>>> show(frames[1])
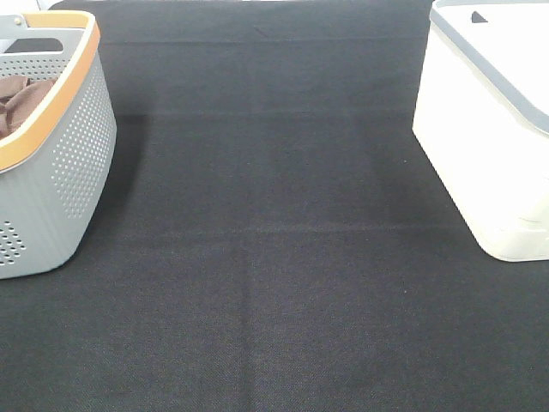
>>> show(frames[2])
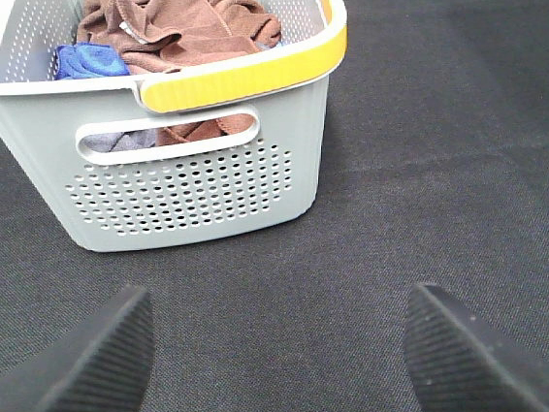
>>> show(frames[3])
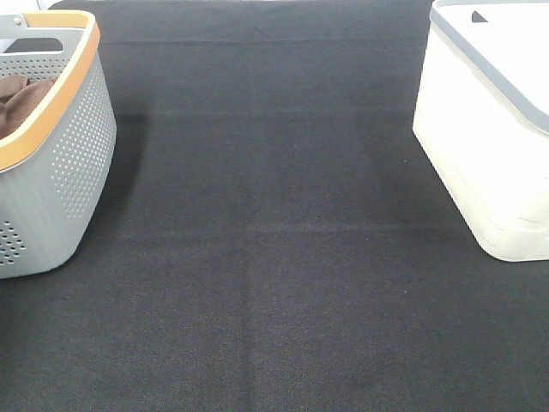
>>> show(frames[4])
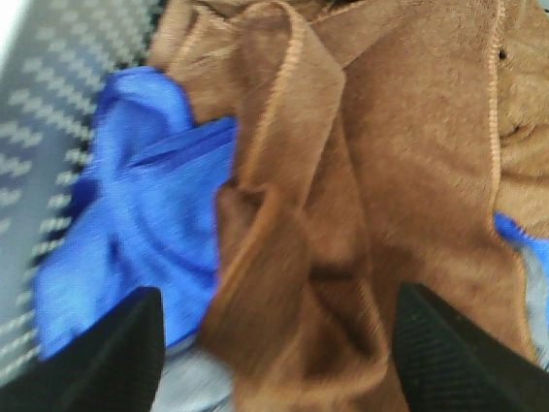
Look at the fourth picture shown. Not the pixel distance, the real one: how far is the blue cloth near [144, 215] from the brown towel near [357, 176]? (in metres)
0.096 m
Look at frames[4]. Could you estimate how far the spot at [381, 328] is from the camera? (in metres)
0.178 m
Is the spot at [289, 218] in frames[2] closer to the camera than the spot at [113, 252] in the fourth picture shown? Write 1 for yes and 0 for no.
0
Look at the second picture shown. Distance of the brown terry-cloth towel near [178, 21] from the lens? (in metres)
0.556 m
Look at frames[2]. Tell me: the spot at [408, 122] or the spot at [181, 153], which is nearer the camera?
the spot at [181, 153]
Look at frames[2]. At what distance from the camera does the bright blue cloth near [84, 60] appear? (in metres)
0.480 m
